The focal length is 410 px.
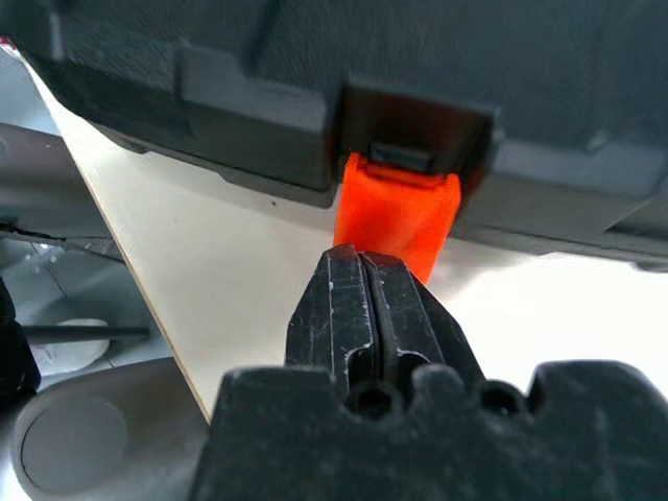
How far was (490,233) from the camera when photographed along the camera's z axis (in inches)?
4.80

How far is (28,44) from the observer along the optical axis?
0.100m

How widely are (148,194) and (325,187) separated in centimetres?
7.8

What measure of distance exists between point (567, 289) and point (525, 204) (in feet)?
0.189

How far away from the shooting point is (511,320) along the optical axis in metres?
0.139

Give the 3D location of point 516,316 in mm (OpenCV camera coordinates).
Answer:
(63, 23, 139)

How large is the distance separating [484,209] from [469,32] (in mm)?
42

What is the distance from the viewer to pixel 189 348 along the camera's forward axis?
143 millimetres

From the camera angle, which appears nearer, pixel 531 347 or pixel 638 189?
pixel 638 189

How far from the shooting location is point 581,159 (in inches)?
3.59

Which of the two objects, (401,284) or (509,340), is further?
(509,340)

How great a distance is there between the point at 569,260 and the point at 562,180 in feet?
0.205

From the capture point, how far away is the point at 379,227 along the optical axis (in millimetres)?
112

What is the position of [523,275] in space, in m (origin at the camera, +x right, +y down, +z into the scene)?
(0.066, 0.009, 0.142)

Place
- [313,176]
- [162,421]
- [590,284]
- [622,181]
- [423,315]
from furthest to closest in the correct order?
[162,421] > [590,284] > [313,176] > [622,181] > [423,315]

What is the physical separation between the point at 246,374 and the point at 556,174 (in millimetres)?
79

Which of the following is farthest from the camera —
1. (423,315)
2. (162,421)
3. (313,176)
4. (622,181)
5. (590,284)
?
(162,421)

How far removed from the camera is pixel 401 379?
2.54 inches

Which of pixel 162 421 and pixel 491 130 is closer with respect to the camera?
pixel 491 130

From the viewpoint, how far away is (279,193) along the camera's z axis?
0.141 meters

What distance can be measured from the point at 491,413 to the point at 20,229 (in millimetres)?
411

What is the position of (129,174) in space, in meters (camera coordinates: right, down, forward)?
(-0.078, -0.028, 0.159)

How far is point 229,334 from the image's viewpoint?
14.4 cm
